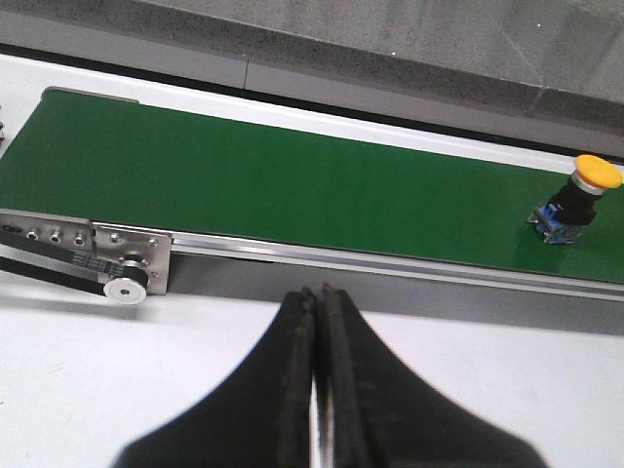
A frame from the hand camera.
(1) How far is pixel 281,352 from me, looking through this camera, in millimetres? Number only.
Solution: 84
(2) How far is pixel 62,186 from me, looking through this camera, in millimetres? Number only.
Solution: 338
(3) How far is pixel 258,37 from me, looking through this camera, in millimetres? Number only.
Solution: 556
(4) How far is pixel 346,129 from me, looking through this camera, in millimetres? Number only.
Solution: 613
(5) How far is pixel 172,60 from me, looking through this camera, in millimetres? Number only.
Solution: 578
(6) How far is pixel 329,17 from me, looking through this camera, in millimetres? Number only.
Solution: 619
